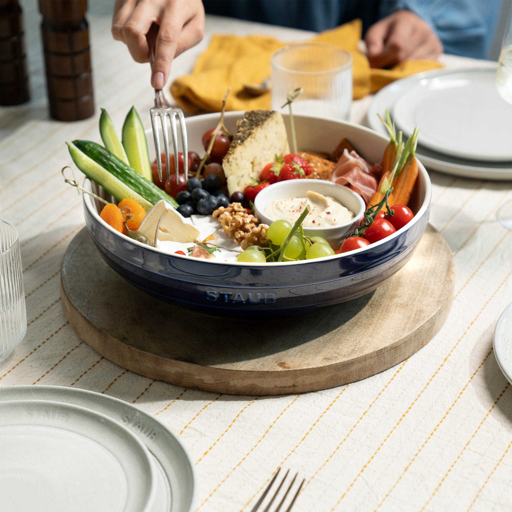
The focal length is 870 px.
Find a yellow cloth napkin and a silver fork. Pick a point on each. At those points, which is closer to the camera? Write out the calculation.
Yellow cloth napkin: pixel (256, 68), depth ≈ 109.6 cm
Silver fork: pixel (162, 113), depth ≈ 79.4 cm
Depths: 79.4 < 109.6
Closer: silver fork
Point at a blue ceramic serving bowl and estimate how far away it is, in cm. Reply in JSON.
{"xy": [265, 278], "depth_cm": 66.1}
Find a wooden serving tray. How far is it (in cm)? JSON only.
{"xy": [257, 341], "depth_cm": 70.2}
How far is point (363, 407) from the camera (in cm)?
67.3
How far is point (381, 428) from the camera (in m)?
0.656
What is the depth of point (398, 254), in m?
0.699
